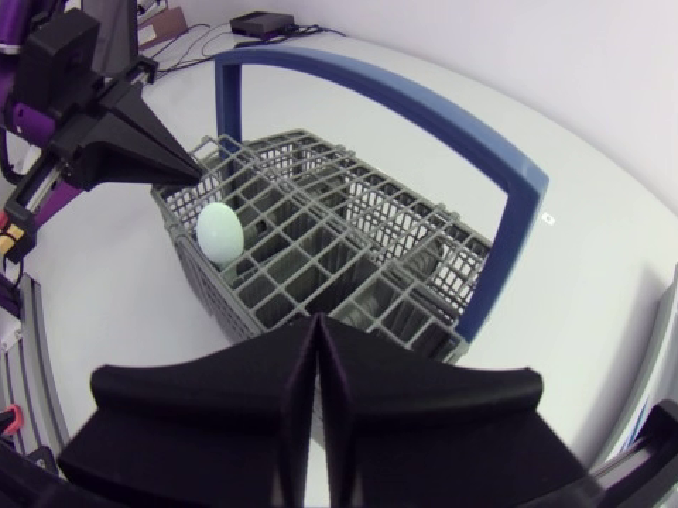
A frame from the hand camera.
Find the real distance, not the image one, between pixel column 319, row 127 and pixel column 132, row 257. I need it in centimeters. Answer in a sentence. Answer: As the crow flies, pixel column 319, row 127 to pixel column 132, row 257 is 33.9cm.
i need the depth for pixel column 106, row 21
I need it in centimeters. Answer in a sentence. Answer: Measured from the camera, pixel column 106, row 21 is 56.4cm away.
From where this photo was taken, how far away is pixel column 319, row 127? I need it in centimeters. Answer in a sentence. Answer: In this image, the depth of pixel column 319, row 127 is roughly 47.8cm.
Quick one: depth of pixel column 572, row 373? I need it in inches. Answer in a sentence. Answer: Pixel column 572, row 373 is at a depth of 9.4in.
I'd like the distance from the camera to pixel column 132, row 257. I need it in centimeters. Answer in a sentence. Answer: The distance from the camera to pixel column 132, row 257 is 35.6cm.
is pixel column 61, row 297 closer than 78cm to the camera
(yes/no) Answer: Yes
